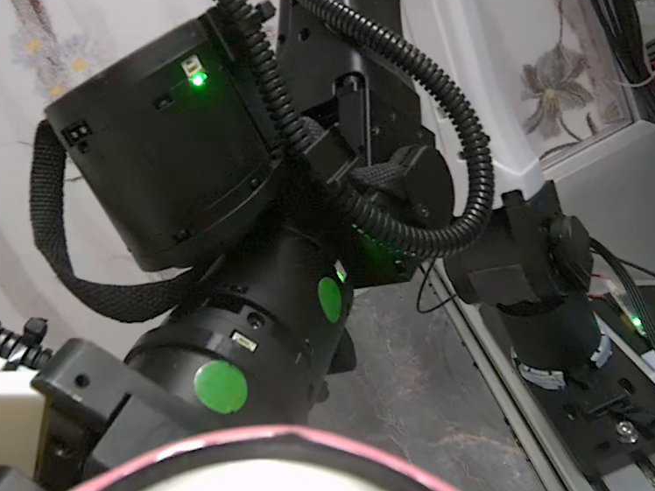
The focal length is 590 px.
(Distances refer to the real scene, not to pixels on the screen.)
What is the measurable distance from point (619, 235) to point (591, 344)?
18.1 centimetres

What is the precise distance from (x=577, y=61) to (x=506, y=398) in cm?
44.4

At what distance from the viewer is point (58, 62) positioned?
25.73 inches

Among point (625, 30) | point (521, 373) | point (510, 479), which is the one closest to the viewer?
point (510, 479)

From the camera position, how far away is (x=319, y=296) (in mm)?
206

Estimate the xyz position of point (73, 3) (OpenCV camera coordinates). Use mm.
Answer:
(-294, -262, 635)

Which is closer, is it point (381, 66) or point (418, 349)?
point (381, 66)

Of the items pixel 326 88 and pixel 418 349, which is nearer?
pixel 326 88

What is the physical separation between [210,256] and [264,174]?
0.099ft

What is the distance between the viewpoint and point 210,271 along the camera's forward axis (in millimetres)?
196

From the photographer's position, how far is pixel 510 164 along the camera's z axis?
376mm

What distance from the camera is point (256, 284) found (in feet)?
0.626

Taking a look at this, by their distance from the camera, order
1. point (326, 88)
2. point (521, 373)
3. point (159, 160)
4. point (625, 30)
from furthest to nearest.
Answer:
1. point (625, 30)
2. point (521, 373)
3. point (326, 88)
4. point (159, 160)

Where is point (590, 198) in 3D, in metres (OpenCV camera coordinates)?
(0.283, -0.051, 0.677)

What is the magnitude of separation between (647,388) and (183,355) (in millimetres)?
373

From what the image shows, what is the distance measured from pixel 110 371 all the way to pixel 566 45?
29.23 inches

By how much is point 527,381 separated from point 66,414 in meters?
0.420

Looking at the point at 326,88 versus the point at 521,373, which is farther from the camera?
the point at 521,373

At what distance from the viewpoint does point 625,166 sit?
694 millimetres

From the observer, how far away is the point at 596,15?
72.8cm

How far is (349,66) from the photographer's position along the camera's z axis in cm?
23.6

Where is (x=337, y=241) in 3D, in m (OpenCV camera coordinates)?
(0.003, -0.002, 0.220)

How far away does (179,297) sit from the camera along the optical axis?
0.192 metres
